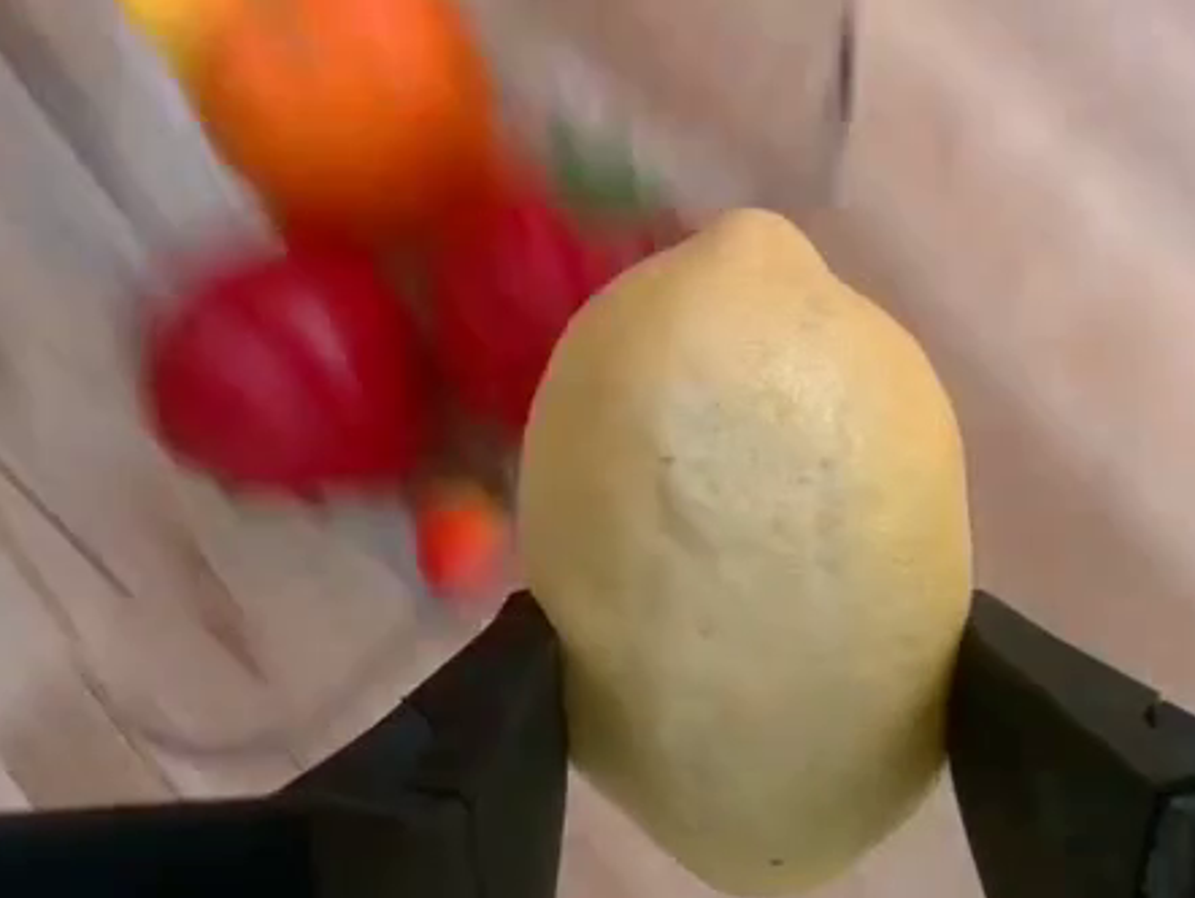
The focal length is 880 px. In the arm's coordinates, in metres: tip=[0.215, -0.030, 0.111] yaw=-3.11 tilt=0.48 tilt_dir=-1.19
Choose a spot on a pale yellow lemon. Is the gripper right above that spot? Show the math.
Pale yellow lemon: at (742, 545)
Where the gripper would land: (776, 632)
Offset right in the picture ≈ -0.002 m
Offset up in the picture ≈ 0.010 m
Picture right, in the arm's axes = (cos(yaw), sin(yaw)) = (cos(-3.11), sin(-3.11)) = (-1.000, -0.032)
Picture up, in the arm's axes = (-sin(yaw), cos(yaw)) = (0.032, -1.000)
Move = offset right × picture right + offset up × picture up = -0.002 × (-1.000, -0.032) + 0.010 × (0.032, -1.000) = (0.002, -0.010) m
Target = tip + move = (0.215, -0.030) + (0.002, -0.010) = (0.217, -0.040) m
Length of the move = √(0.002² + (-0.010)²) = 0.010 m
Lined up (within 0.02 m)? 0.010 < 0.02, so yes
